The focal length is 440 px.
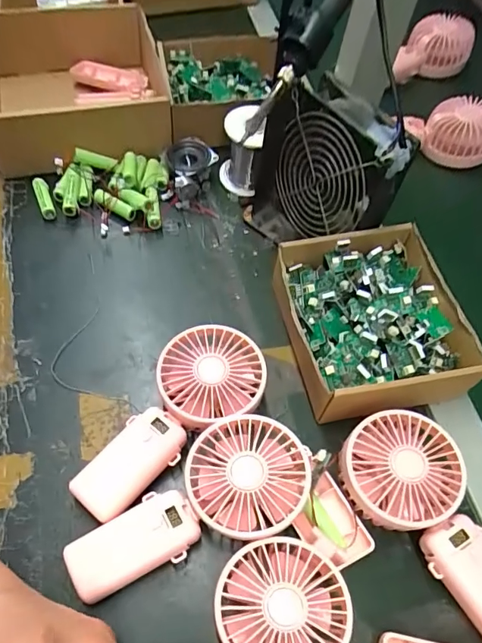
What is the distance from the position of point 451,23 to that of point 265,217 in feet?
1.43

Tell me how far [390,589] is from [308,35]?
41.5cm

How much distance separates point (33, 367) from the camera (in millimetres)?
392

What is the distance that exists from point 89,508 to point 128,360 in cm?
14.2

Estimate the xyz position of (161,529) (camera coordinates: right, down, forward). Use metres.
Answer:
(-0.056, 0.146, 0.286)

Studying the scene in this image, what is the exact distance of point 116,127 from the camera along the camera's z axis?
1.805ft

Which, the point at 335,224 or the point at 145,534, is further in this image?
the point at 335,224

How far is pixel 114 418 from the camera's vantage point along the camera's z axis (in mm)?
370

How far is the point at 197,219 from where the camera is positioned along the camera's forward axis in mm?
523

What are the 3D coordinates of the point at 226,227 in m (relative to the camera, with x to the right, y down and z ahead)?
(-0.018, -0.095, 0.517)

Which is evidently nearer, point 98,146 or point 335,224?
point 335,224

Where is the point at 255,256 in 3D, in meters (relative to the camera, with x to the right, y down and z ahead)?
(0.012, -0.062, 0.497)

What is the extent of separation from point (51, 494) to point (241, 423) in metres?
0.16

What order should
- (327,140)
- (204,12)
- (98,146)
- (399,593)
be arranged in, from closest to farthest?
(399,593)
(327,140)
(98,146)
(204,12)

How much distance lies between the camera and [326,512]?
328 mm

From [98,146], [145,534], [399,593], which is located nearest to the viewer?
[145,534]

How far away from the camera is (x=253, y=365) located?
0.36 m

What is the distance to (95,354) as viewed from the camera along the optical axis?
406 millimetres

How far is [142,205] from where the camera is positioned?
49.7 cm

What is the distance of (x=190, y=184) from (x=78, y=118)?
5.80 inches

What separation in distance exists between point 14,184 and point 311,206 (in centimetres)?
32.6

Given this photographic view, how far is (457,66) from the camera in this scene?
74.1cm

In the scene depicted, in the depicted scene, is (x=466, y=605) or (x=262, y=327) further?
(x=262, y=327)
